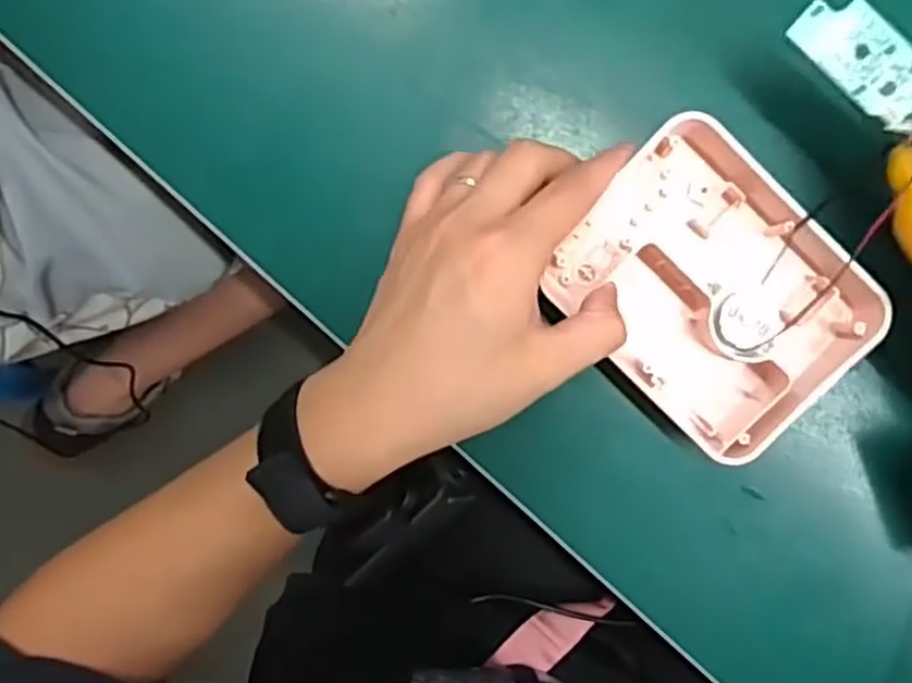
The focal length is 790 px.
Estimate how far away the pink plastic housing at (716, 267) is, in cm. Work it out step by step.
Edges: (609, 184), (822, 397)
Real size ≈ 13.4 cm
Size in pixels = sqrt((822 - 609)^2 + (397 - 184)^2) = 301 px
Depth = focal length * real size / size in pixels = 790 * 13.4 / 301 = 35.2 cm
